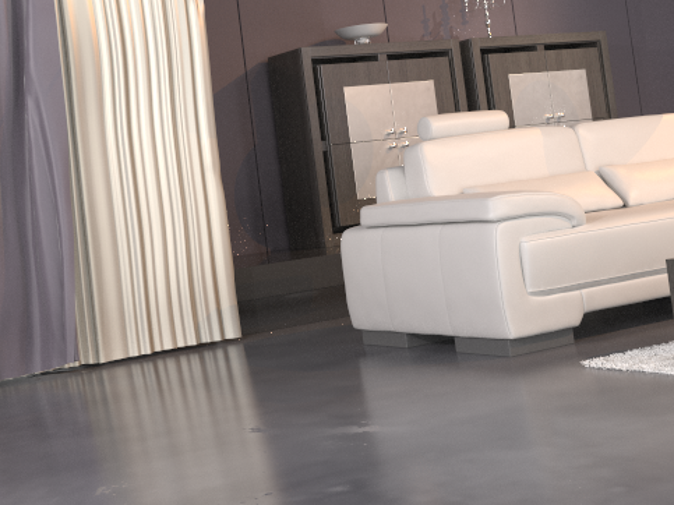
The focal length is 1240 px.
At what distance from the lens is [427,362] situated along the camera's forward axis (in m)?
4.26

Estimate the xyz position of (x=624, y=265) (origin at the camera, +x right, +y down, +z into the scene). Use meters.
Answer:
(0.98, 0.04, 4.40)

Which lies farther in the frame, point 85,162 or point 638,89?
point 638,89

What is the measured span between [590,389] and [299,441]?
0.83 metres

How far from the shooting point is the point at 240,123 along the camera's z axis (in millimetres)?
6790

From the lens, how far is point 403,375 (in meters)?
4.02

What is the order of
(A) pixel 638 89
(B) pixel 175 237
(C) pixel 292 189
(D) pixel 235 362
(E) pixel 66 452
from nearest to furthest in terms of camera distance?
(E) pixel 66 452, (D) pixel 235 362, (B) pixel 175 237, (C) pixel 292 189, (A) pixel 638 89

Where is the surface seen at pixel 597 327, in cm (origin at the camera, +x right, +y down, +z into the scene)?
(94, 26, 467)

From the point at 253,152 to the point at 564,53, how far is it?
2.08 metres

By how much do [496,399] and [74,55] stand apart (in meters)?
2.49

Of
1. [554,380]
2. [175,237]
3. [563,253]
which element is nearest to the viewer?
[554,380]

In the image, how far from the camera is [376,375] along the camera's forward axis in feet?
13.4

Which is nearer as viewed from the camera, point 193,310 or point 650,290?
point 650,290

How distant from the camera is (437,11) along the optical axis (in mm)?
7552

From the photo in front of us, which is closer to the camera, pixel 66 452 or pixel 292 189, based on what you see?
pixel 66 452

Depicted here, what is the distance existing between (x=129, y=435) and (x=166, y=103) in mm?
2121

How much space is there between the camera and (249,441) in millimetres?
3237

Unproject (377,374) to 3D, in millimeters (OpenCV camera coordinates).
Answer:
(127, 391, 4109)

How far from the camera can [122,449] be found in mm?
3299

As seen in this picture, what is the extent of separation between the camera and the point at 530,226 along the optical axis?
4.19 meters

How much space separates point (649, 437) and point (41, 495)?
1.36m

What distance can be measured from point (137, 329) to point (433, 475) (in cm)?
270

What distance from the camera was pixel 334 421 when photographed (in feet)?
11.1
